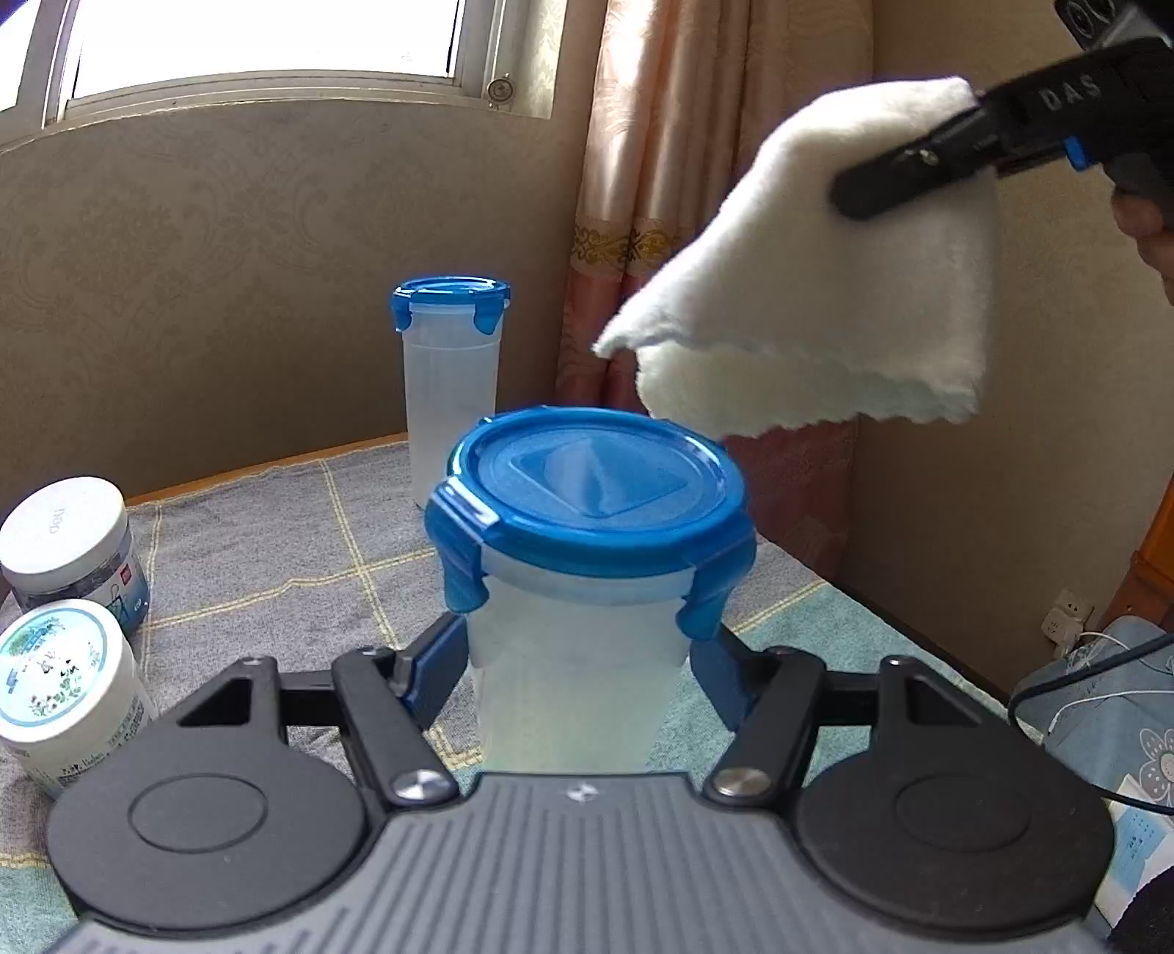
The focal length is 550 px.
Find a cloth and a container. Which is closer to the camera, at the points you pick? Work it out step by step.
Cloth: pixel (792, 316), depth ≈ 17.7 cm
Container: pixel (593, 538), depth ≈ 10.4 cm
Comparison: 10.4 < 17.7
Closer to the camera: container
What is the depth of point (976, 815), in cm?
4.3
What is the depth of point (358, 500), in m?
0.406
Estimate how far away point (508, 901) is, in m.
0.040
